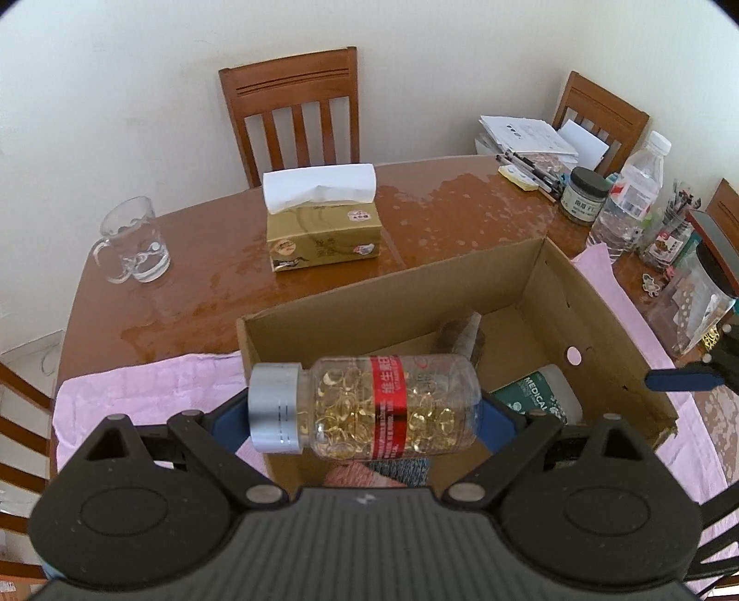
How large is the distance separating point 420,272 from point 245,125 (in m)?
0.80

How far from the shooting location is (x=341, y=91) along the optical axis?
2.729 feet

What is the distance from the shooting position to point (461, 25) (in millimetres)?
772

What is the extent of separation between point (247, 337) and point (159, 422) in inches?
6.20

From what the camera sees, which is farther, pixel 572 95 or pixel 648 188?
pixel 572 95

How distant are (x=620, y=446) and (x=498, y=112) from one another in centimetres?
133.3

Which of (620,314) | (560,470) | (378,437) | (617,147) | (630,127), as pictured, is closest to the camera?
(560,470)

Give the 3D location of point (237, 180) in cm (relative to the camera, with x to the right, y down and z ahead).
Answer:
(-40.7, -41.1, 98.1)

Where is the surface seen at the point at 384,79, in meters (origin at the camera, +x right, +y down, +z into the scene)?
(0.053, -0.702, 0.874)

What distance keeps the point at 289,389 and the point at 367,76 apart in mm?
1032

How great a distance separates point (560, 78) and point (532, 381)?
137.2cm

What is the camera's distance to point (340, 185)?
0.37 metres

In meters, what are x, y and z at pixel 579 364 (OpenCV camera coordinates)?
(0.211, 0.053, 0.293)

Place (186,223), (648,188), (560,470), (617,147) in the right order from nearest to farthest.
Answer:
1. (560,470)
2. (648,188)
3. (186,223)
4. (617,147)

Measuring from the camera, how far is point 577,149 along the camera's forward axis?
967 millimetres

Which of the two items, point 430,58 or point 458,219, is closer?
point 458,219

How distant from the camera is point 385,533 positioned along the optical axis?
0.05 meters

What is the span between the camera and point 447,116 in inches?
40.65

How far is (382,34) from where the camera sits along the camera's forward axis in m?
0.76

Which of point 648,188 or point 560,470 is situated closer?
point 560,470

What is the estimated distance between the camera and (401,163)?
568mm

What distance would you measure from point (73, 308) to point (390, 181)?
53.6cm

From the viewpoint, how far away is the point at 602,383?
0.865 ft
